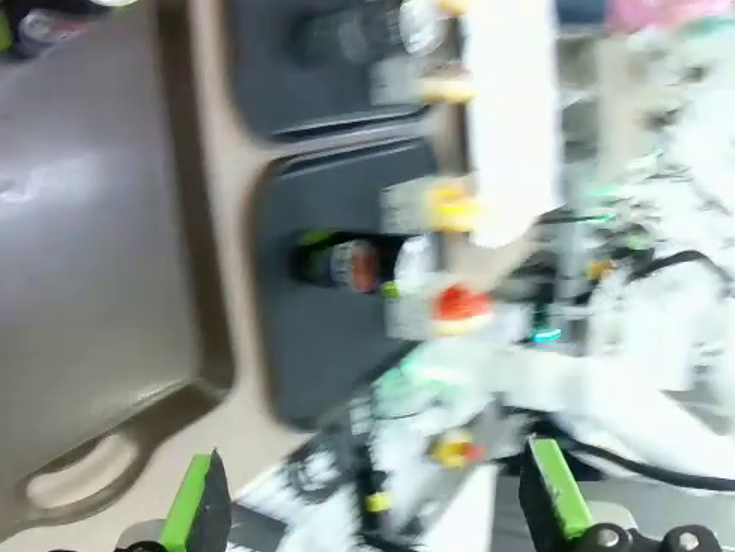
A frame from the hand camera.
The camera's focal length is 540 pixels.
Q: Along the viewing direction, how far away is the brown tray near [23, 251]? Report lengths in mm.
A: roughly 275 millimeters
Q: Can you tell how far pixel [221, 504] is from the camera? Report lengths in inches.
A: roughly 4.7 inches
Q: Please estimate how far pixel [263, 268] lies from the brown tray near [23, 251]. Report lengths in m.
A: roughly 0.211 meters
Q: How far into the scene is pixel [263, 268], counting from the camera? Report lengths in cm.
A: roughly 45.2 centimeters
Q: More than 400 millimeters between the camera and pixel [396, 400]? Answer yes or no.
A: yes
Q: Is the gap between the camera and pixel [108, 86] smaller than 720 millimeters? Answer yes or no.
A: yes
